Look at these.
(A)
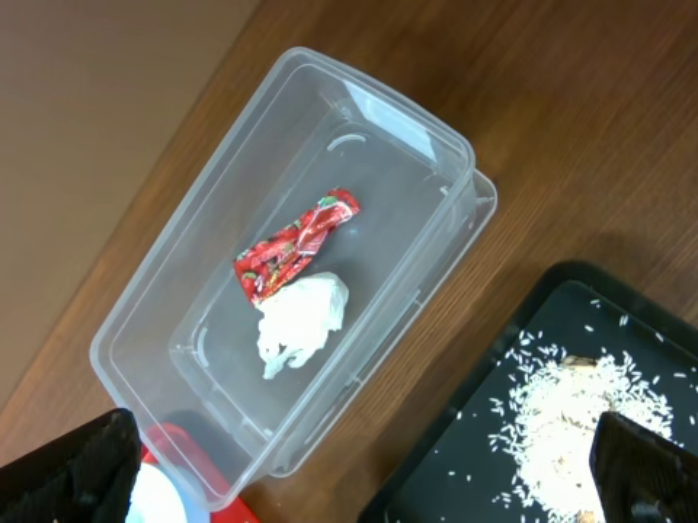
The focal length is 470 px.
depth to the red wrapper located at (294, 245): 43.3 cm
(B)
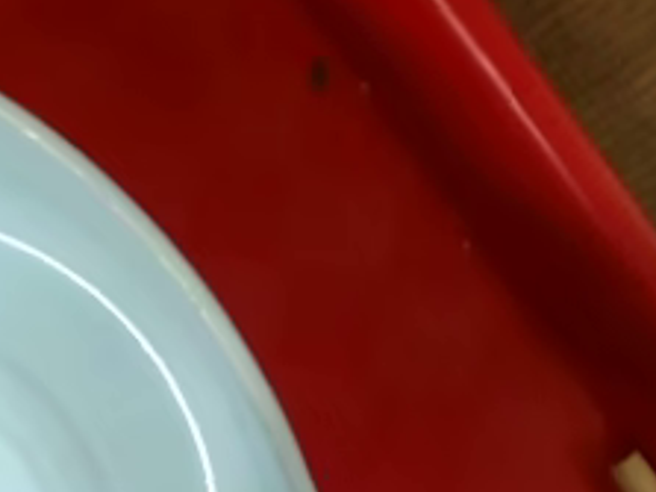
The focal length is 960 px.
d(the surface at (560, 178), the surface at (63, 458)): 6.8 cm
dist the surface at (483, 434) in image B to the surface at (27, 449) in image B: 5.7 cm
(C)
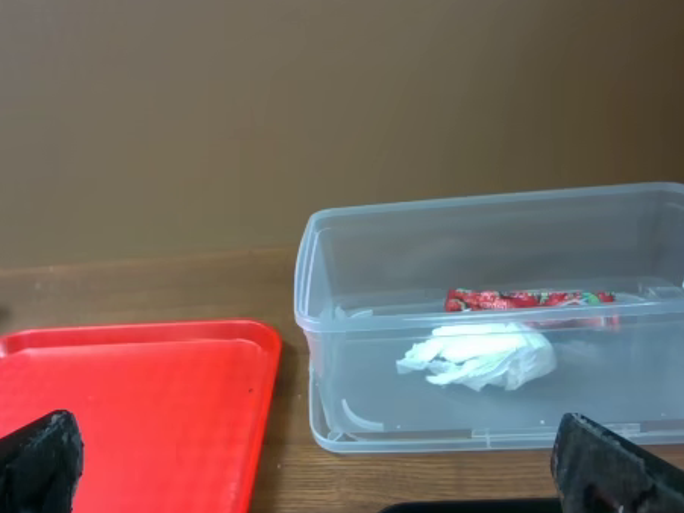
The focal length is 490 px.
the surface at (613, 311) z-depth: 27.1 cm
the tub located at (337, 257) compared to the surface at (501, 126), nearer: The tub located at (337, 257)
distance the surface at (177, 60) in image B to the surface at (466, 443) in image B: 6.1 cm
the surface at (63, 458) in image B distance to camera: 11.8 cm
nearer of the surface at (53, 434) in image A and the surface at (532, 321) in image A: The surface at (532, 321) in image A
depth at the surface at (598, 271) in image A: 33.6 cm
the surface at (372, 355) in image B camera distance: 12.2 cm
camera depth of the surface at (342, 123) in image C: 56.6 cm
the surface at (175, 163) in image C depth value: 58.5 cm
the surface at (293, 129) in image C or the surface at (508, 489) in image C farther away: The surface at (293, 129) in image C
